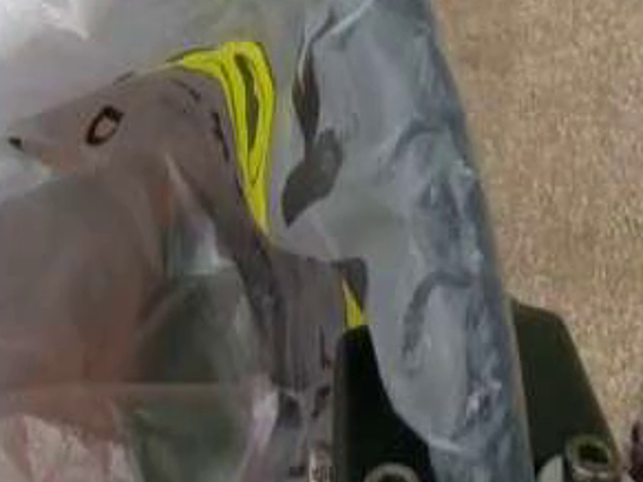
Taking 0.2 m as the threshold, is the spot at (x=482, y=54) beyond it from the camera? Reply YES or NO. YES.
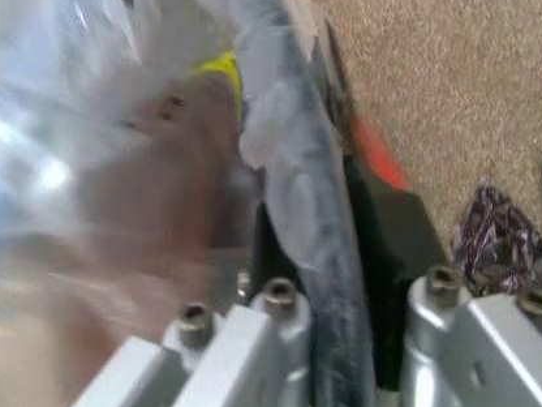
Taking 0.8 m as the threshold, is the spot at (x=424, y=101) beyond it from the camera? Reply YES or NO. NO.
